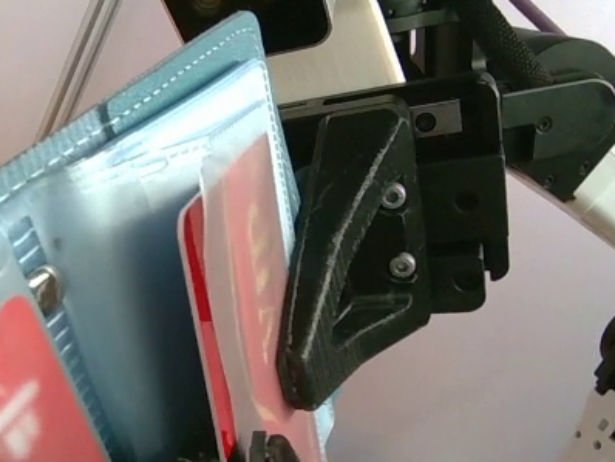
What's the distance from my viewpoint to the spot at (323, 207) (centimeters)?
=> 14.2
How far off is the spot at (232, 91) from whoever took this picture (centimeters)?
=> 10.1
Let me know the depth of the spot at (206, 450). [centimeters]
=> 8.5
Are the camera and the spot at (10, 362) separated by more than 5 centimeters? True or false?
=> True.
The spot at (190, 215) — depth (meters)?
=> 0.087
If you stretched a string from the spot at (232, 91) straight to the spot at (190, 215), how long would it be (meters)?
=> 0.026
